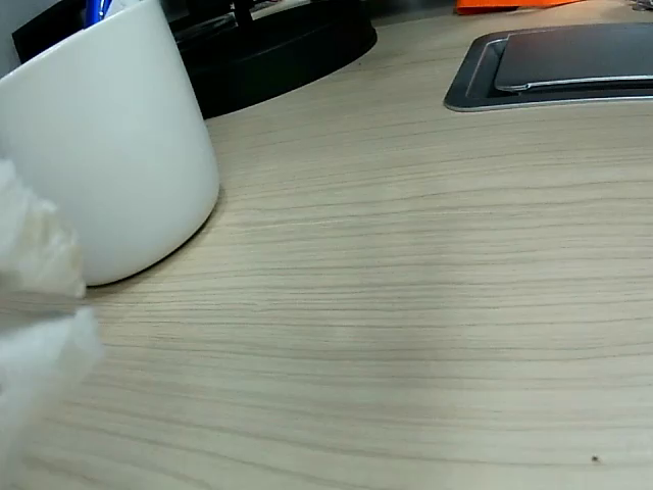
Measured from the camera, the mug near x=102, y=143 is 16.9 cm away.
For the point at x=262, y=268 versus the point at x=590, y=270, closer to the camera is the point at x=590, y=270.
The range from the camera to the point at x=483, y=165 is 19.2 cm.
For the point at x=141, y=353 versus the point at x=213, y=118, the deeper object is the point at x=213, y=118.
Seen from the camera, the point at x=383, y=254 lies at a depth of 16.8 cm.
